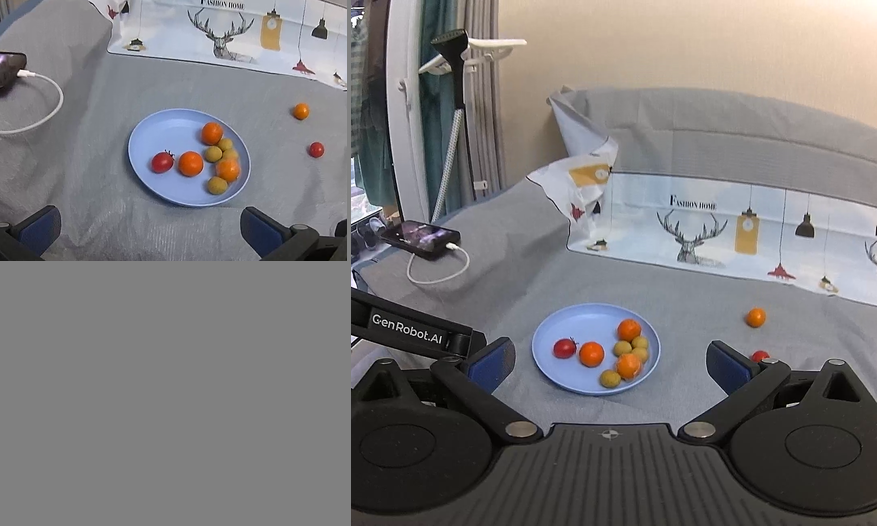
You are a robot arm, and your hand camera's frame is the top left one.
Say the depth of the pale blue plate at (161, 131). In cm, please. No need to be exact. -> 47 cm
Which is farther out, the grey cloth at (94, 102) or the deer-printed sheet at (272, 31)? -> the deer-printed sheet
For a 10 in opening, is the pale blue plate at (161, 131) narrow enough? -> yes
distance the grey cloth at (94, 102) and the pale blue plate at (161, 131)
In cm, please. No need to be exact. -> 15 cm
